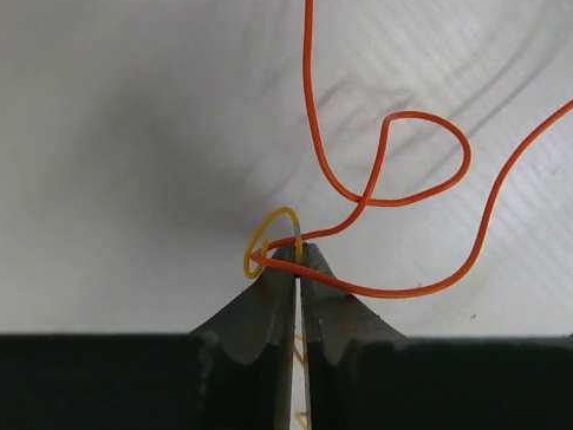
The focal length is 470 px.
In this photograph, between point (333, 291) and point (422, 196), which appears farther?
point (422, 196)

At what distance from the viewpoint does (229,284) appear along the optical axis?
163 millimetres

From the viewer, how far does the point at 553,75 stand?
13.2 centimetres

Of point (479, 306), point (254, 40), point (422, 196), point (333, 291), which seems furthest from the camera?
point (479, 306)

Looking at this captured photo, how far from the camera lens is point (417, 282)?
16.7 cm

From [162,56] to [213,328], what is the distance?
0.08 meters

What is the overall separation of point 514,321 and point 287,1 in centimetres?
14.6

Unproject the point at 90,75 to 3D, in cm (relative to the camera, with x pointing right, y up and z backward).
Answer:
(-5.3, 3.8, -12.6)

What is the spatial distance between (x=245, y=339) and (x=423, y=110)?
0.304ft

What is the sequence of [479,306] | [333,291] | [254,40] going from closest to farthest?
[333,291]
[254,40]
[479,306]

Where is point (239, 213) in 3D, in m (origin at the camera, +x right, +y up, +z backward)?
(-0.015, 0.001, -0.149)

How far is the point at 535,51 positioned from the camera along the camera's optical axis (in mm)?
129

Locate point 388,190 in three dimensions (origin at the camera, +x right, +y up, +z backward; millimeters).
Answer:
(33, 8, -148)

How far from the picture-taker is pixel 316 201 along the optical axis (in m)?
0.15

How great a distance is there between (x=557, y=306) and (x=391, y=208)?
0.276ft

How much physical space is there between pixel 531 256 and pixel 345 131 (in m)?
0.09

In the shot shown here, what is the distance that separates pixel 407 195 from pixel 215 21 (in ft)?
0.26

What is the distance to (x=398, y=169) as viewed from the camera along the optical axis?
0.475 feet

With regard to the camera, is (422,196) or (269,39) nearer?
(269,39)

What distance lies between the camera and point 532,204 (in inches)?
6.05

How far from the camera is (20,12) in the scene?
0.12m

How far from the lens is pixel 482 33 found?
0.13 m

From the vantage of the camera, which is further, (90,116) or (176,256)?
(176,256)
